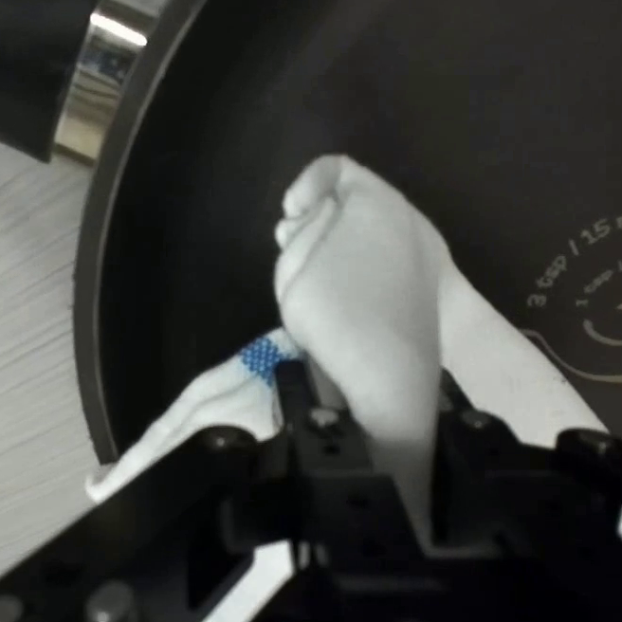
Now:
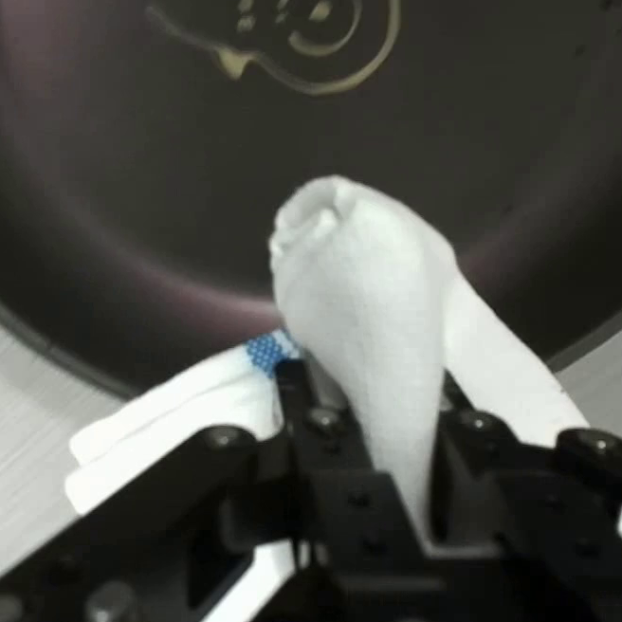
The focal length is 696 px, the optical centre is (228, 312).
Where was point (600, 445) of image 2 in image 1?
on the gripper
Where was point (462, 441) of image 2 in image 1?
on the gripper
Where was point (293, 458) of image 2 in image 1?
on the gripper
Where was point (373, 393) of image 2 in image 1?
moved
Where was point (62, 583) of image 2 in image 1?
on the gripper
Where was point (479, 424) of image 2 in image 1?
on the gripper
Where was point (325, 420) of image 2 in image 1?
on the gripper
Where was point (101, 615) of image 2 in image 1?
on the gripper
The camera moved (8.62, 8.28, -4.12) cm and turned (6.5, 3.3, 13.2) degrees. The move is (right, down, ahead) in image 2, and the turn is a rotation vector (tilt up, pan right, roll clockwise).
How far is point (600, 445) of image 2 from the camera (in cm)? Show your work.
In image 1: it moves with the camera, so can't triangulate
Depth ≈ 12.0 cm
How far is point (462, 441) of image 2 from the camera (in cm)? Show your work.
In image 1: it moves with the camera, so can't triangulate
Depth ≈ 12.4 cm
